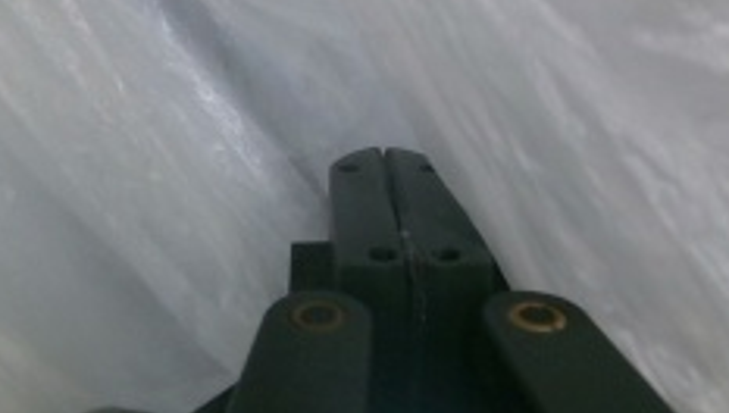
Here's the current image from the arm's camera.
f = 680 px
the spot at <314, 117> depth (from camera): 11.1 cm
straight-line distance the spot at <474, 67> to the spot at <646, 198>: 3.5 cm
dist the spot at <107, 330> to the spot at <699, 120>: 10.2 cm
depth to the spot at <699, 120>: 11.8 cm
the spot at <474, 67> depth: 11.1 cm
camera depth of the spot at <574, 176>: 11.2 cm
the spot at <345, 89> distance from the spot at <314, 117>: 0.7 cm
